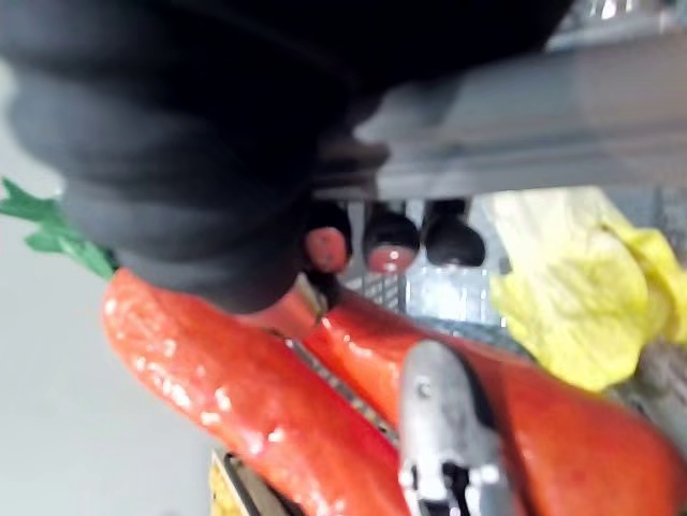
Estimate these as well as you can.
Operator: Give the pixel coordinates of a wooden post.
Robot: I don't see the wooden post anywhere in the frame.
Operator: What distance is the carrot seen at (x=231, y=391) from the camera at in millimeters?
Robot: roughly 99 millimeters
